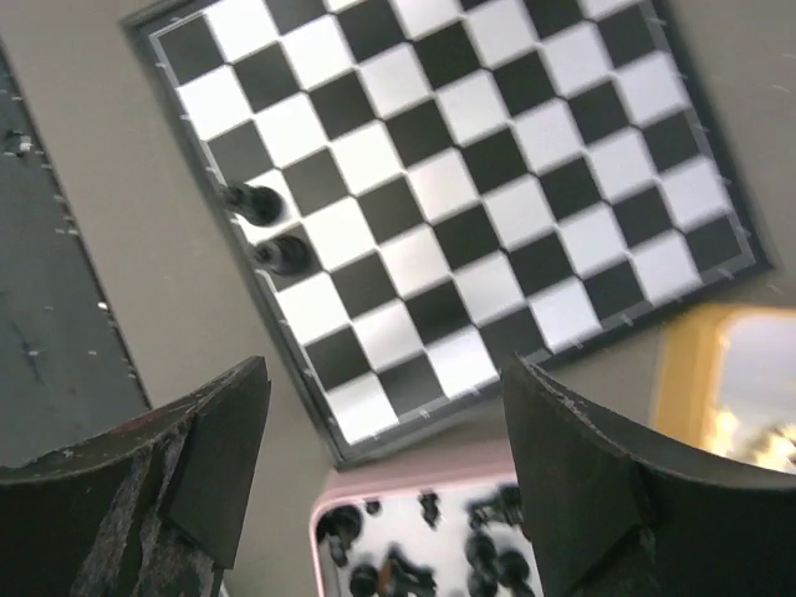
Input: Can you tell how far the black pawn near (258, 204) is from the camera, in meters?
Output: 0.276
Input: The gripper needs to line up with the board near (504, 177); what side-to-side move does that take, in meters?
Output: 0.071 to the right
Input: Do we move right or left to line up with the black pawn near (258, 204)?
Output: left
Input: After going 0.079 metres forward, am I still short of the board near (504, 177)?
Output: Yes.
